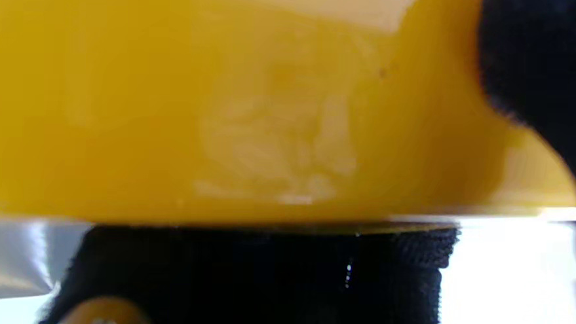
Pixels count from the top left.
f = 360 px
**Question:** In this picture, how far from the camera is point x=3, y=264? Tell me briefly.
**Answer:** 40.9 cm.

**Question:** Find the depth of point x=507, y=287. Answer in a sentence.
**Answer:** It's roughly 72.6 cm from the lens.

**Question:** What is the distance between the camera and point x=486, y=261? Tell me briefly.
**Answer:** 72.3 cm or so.

**Question:** If I'm looking through this camera, how far away is point x=511, y=287? Tell me briefly.
**Answer:** About 72.9 cm from the camera.

**Question:** What depth does the camera see point x=518, y=322 at? Tell me briefly.
**Answer:** Around 71.0 cm.

**Question:** Tell me how far into the scene point x=487, y=244 sits, measured from the camera. Answer in a sentence.
**Answer:** It's roughly 73.6 cm from the lens.

